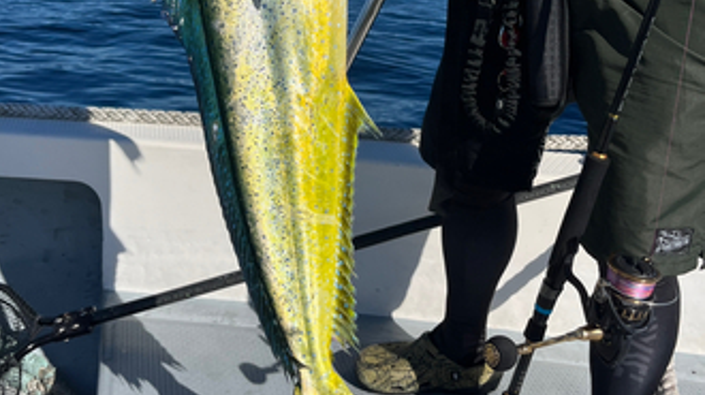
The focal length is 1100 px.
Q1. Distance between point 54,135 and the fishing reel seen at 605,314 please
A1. 3.3 feet

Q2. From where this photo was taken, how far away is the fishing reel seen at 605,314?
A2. 4.5 feet

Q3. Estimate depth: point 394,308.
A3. 6.5 feet

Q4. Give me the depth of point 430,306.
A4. 6.5 feet

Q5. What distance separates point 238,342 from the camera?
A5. 6.2 feet

